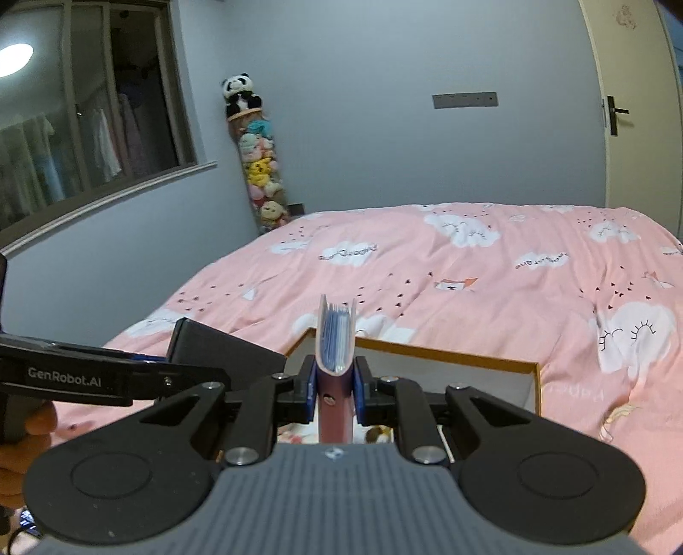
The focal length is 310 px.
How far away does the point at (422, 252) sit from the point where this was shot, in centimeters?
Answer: 80.2
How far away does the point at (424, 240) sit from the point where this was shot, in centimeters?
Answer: 84.6
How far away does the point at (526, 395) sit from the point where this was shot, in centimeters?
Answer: 31.6
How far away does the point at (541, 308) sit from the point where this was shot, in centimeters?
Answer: 44.4
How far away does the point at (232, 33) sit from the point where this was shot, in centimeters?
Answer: 184.1
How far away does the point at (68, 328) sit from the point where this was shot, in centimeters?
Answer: 105.2
